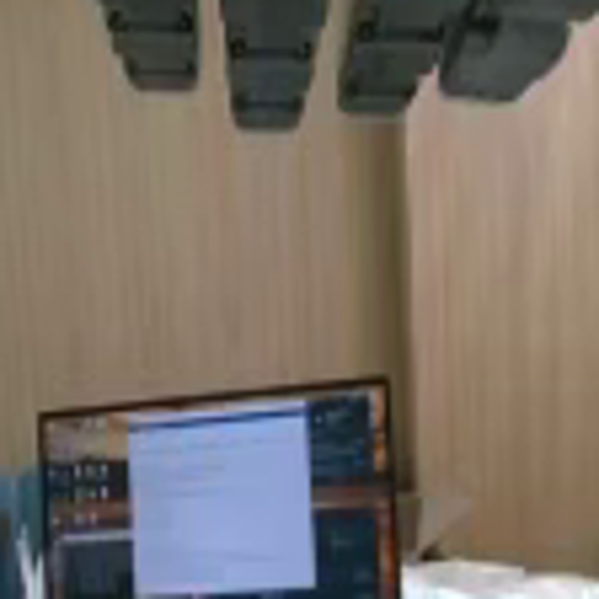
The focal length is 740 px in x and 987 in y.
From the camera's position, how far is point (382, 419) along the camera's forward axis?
1.068m

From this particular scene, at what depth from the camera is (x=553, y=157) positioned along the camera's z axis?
2674mm

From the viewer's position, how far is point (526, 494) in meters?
2.604

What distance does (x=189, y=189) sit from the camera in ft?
9.099

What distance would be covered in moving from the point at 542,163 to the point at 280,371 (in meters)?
1.070

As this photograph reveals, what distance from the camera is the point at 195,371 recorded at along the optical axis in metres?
2.748

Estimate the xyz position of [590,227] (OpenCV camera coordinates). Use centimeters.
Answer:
(100.7, -18.0, 268.1)

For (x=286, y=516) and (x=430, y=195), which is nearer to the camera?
(x=286, y=516)

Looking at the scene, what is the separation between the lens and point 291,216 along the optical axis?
9.180 ft

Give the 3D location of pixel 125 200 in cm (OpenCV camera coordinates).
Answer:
(-65.5, -27.7, 275.2)

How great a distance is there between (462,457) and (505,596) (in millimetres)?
1449

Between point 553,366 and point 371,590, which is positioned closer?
point 371,590

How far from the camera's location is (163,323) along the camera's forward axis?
2.745 metres

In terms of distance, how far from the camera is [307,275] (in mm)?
2795

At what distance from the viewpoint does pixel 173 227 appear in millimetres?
2763

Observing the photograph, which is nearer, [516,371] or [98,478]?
[98,478]

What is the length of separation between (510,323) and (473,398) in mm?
234

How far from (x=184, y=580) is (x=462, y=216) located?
1.801 meters

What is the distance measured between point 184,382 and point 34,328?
1.924 feet

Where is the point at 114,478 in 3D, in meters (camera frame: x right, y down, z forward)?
(-0.283, 0.207, 1.090)

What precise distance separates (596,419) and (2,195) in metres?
2.245
